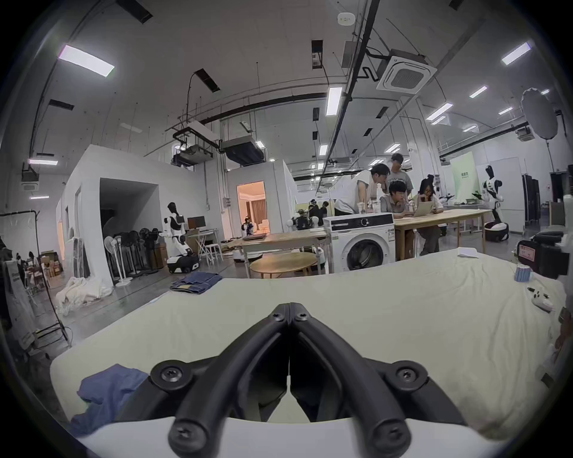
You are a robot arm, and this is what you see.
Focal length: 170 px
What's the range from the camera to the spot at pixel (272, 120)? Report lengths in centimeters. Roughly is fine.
629
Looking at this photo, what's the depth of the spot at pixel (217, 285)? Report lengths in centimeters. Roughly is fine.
90
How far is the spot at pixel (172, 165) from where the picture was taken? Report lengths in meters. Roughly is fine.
4.33
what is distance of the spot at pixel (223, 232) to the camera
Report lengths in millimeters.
5823
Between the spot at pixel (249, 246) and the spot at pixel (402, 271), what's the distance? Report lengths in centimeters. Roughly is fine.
125
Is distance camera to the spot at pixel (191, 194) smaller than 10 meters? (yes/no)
Yes
